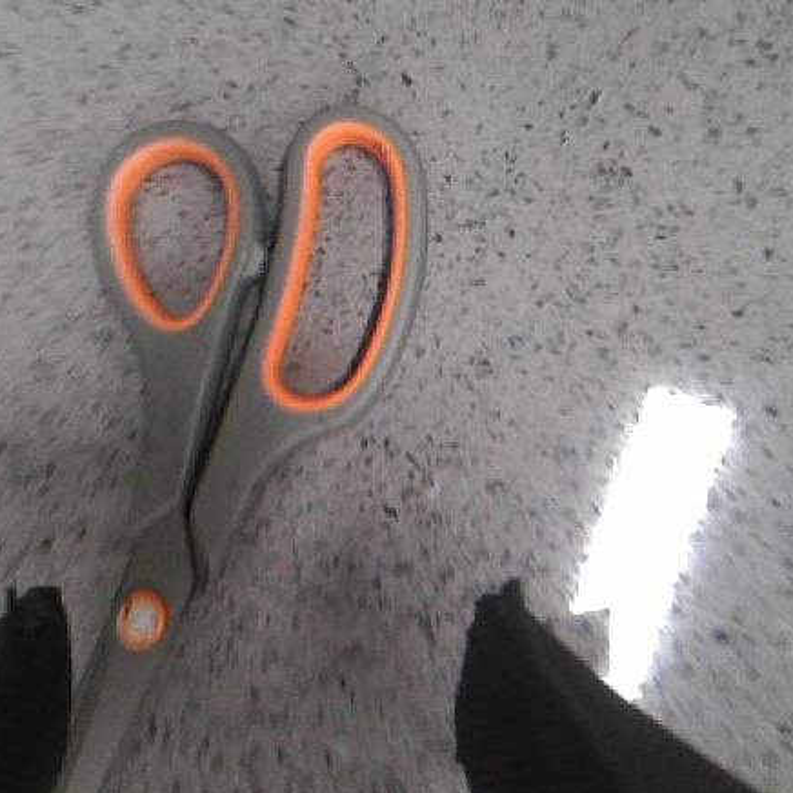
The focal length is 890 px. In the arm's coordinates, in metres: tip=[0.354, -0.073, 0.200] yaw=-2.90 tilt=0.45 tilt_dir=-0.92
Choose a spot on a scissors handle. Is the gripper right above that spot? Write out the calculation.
Scissors handle: at (266, 419)
Spot straight below the gripper: (328, 571)
Gap right in the image: about -0.013 m
Gap up in the image: about 0.033 m
Image right, in the arm's axes = (cos(yaw), sin(yaw)) = (cos(-2.90), sin(-2.90)) = (-0.971, -0.239)
Image up, in the arm's axes = (-sin(yaw), cos(yaw)) = (0.239, -0.971)
Move = gap right * image right + gap up * image up = -0.013 * (-0.971, -0.239) + 0.033 * (0.239, -0.971) = (0.021, -0.029) m
Goal = tip + move = (0.354, -0.073) + (0.021, -0.029) = (0.375, -0.102) m
Length of the move = sqrt(0.021^2 + (-0.029)^2) = 0.036 m
Lined up (within 0.02 m)? 0.036 >= 0.02, so no
